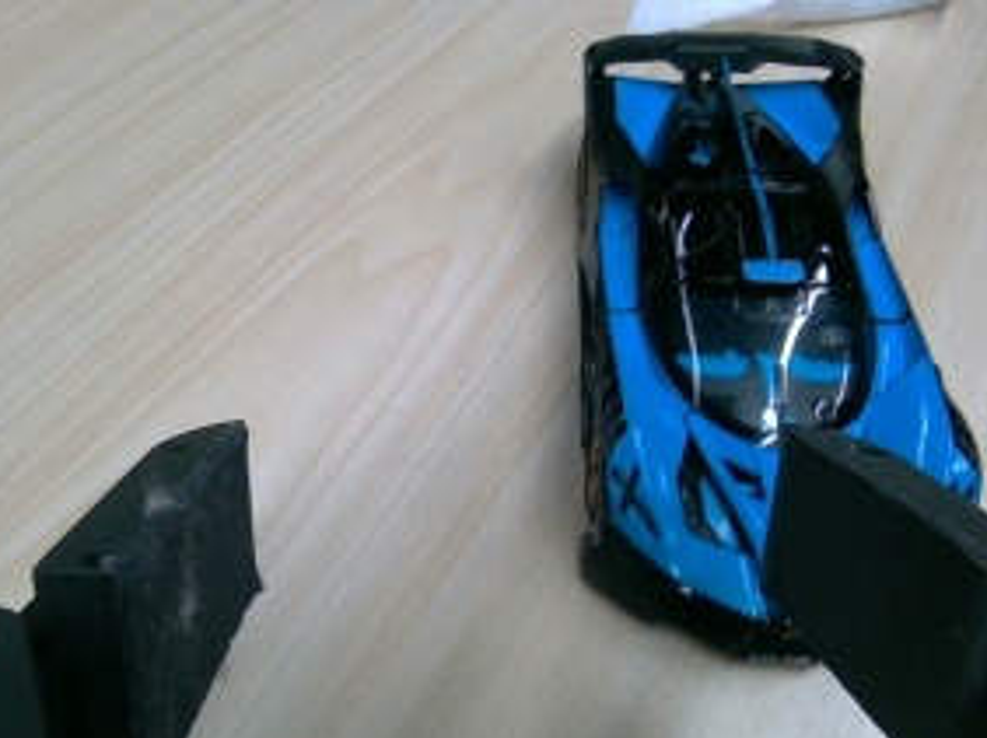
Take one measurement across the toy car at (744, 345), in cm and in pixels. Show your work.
Physical span ≈ 6.4 cm
Endpoints: (583, 347), (922, 343)
Apparent span = sqrt((922 - 583)^2 + (347 - 343)^2) = 339 px
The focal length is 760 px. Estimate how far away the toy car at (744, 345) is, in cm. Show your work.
Distance from the camera = focal length * physical span / apparent span = 760 * 6.4 / 339 = 14.3 cm
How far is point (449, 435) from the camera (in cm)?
16.7
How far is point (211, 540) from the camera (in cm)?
8.4
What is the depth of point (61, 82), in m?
0.25
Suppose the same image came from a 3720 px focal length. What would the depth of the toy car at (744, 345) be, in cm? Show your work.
Distance from the camera = focal length * physical span / apparent span = 3720 * 6.4 / 339 = 70.2 cm
